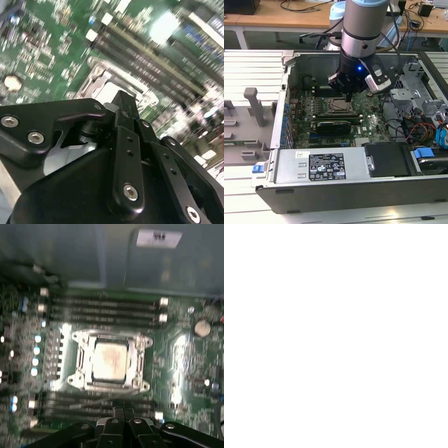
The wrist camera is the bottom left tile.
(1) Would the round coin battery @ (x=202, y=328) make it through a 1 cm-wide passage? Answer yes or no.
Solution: No
